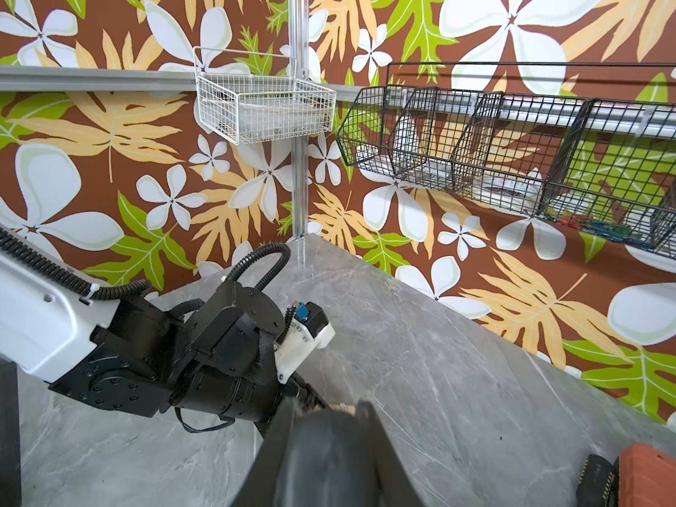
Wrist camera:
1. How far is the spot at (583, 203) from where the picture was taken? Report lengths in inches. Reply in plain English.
The range from the camera to the spot at (583, 203) is 17.9 inches.
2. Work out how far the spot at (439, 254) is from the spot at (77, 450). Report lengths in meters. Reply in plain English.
The distance of the spot at (439, 254) from the spot at (77, 450) is about 0.695 meters.
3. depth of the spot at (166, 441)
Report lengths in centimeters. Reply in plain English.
The spot at (166, 441) has a depth from the camera of 38.3 centimeters.
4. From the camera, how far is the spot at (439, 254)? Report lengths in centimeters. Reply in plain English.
From where the picture was taken, the spot at (439, 254) is about 65.9 centimeters away.
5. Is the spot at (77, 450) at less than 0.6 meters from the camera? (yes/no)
Yes.
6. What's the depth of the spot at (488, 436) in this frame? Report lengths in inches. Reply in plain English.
The range from the camera to the spot at (488, 436) is 16.8 inches.
